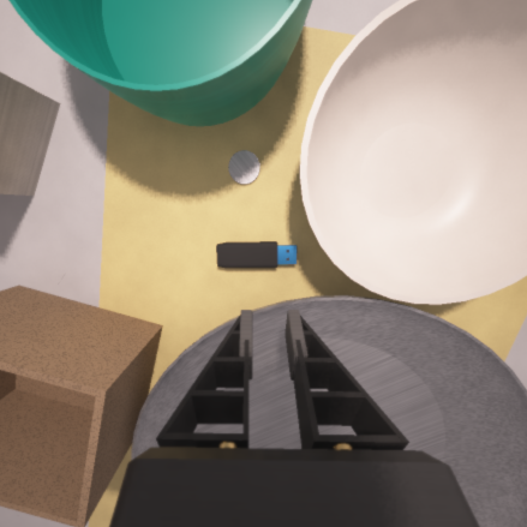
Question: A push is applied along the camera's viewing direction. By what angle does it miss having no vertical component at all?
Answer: 79 degrees

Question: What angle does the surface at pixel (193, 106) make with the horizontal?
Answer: 87 degrees

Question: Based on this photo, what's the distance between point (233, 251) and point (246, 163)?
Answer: 0.053 m

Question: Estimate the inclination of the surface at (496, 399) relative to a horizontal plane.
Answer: 41 degrees

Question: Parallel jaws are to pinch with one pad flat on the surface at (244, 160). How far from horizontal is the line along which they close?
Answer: 90 degrees

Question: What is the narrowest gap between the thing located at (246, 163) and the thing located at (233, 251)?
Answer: 0.035 m

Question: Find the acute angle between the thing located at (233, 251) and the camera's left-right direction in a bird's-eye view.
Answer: 0 degrees

